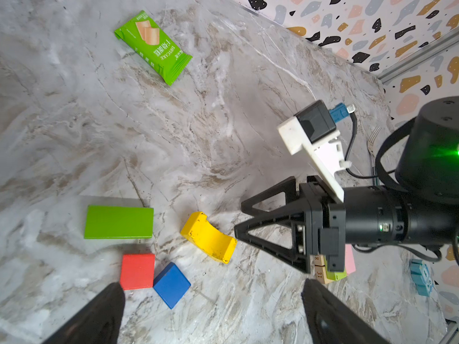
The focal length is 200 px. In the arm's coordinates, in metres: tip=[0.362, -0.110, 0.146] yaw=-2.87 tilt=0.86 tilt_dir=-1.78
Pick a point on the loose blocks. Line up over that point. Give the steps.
Loose blocks: pixel (137, 271)
Where the gripper would land: (155, 267)
Offset right in the image ≈ -0.017 m
Offset up in the image ≈ -0.002 m
Image right, in the arm's axes = (cos(yaw), sin(yaw)) = (cos(-2.87), sin(-2.87)) = (-0.963, -0.268)
Image up, in the arm's axes = (-sin(yaw), cos(yaw)) = (0.268, -0.963)
Move = offset right × image right + offset up × image up = -0.017 × (-0.963, -0.268) + (-0.002) × (0.268, -0.963) = (0.016, 0.006) m
New position = tip + move = (0.362, -0.110) + (0.016, 0.006) = (0.378, -0.104) m
Distance to move = √(0.016² + 0.006²) = 0.017 m
Lined up before the move (within 0.02 m)? 0.017 < 0.02, so yes
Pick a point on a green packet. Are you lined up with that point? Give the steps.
Green packet: pixel (153, 45)
Where the gripper would land: (155, 267)
Offset right in the image ≈ -0.022 m
Offset up in the image ≈ 0.246 m
Image right, in the arm's axes = (cos(yaw), sin(yaw)) = (cos(-2.87), sin(-2.87)) = (-0.963, -0.268)
Image up, in the arm's axes = (-sin(yaw), cos(yaw)) = (0.268, -0.963)
Move = offset right × image right + offset up × image up = -0.022 × (-0.963, -0.268) + 0.246 × (0.268, -0.963) = (0.087, -0.231) m
New position = tip + move = (0.362, -0.110) + (0.087, -0.231) = (0.449, -0.341) m
Distance to move = √(0.087² + (-0.231)²) = 0.247 m
Lined up (within 0.02 m)? 0.247 ≥ 0.02, so no
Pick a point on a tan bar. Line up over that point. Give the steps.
Tan bar: pixel (320, 272)
Where the gripper would land: (155, 267)
Offset right in the image ≈ 0.265 m
Offset up in the image ≈ -0.025 m
Image right, in the arm's axes = (cos(yaw), sin(yaw)) = (cos(-2.87), sin(-2.87)) = (-0.963, -0.268)
Image up, in the arm's axes = (-sin(yaw), cos(yaw)) = (0.268, -0.963)
Move = offset right × image right + offset up × image up = 0.265 × (-0.963, -0.268) + (-0.025) × (0.268, -0.963) = (-0.262, -0.047) m
New position = tip + move = (0.362, -0.110) + (-0.262, -0.047) = (0.100, -0.157) m
Distance to move = √((-0.262)² + (-0.047)²) = 0.266 m
Lined up before the move (within 0.02 m)? 0.266 ≥ 0.02, so no
